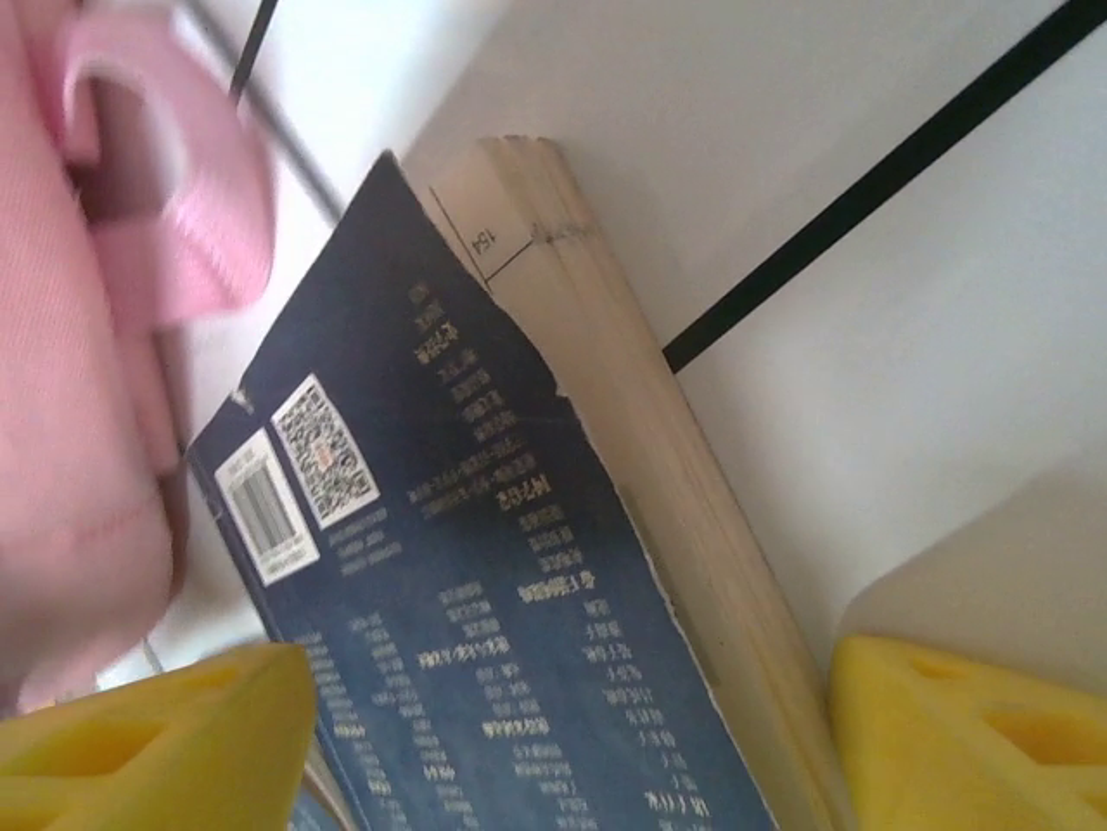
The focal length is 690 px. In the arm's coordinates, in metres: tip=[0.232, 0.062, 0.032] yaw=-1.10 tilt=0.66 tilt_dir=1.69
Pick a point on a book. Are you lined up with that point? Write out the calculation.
Book: pixel (502, 546)
Going straight down, the gripper lands at: (586, 659)
Offset right in the picture ≈ -0.014 m
Offset up in the picture ≈ 0.014 m
Picture right, in the arm's axes = (cos(yaw), sin(yaw)) = (cos(-1.10), sin(-1.10)) = (0.454, -0.891)
Picture up, in the arm's axes = (-sin(yaw), cos(yaw)) = (0.891, 0.454)
Move = offset right × picture right + offset up × picture up = -0.014 × (0.454, -0.891) + 0.014 × (0.891, 0.454) = (0.006, 0.019) m
Target = tip + move = (0.232, 0.062) + (0.006, 0.019) = (0.238, 0.081) m
Length of the move = √(0.006² + 0.019²) = 0.01992 m
Lined up (within 0.02 m)? 0.01992 < 0.02, so yes
